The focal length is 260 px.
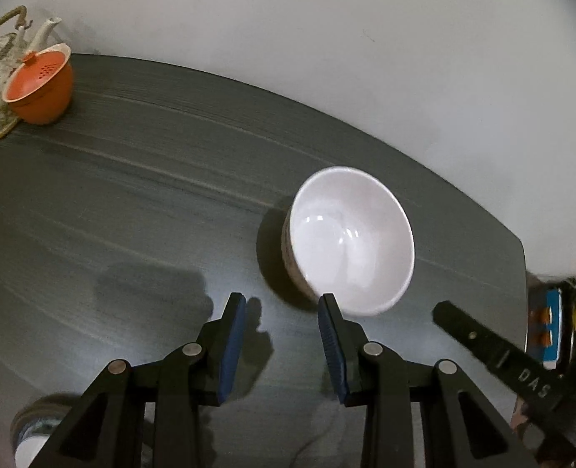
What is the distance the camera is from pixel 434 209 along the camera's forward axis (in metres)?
0.332

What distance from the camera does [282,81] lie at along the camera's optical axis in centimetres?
27.3

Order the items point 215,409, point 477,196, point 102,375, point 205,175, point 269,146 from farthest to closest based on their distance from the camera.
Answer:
point 477,196
point 269,146
point 205,175
point 215,409
point 102,375

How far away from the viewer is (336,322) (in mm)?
97

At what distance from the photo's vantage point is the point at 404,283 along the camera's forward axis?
18.9 centimetres

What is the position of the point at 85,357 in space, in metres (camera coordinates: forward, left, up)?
(0.143, 0.165, -0.101)

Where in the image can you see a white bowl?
[350,240]

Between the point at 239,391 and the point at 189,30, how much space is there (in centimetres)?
37.0

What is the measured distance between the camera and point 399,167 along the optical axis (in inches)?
12.95

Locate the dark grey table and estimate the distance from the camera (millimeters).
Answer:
(138,202), 197 millimeters

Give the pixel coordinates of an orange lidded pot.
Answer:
(42,85)

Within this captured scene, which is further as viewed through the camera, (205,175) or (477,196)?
(477,196)

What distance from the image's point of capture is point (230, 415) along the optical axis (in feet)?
0.563

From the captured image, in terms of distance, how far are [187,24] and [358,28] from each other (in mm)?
185

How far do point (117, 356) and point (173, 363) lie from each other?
14.4 cm

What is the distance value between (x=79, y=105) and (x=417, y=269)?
0.454m

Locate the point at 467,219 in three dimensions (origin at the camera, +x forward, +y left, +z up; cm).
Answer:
(36.4, -30.8, 2.5)

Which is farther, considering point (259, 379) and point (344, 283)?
point (344, 283)

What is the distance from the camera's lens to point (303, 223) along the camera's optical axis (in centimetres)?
22.7

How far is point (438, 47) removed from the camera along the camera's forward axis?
0.180m
